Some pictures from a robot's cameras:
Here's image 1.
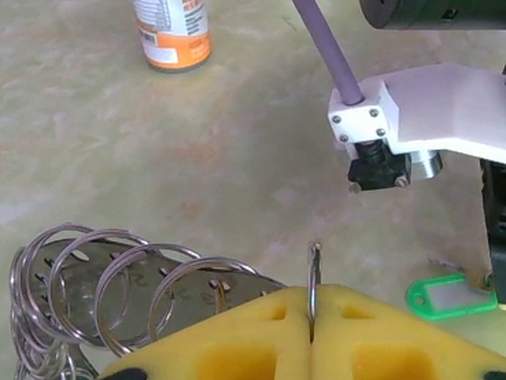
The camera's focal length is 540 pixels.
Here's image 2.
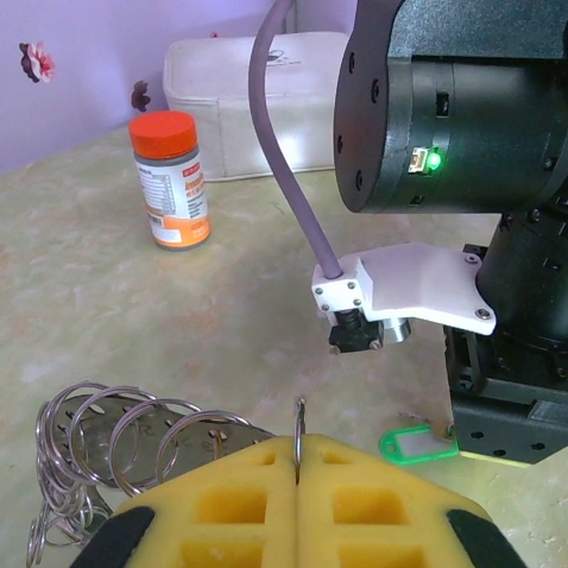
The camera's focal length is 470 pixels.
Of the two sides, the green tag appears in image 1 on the right.
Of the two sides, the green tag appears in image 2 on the right.
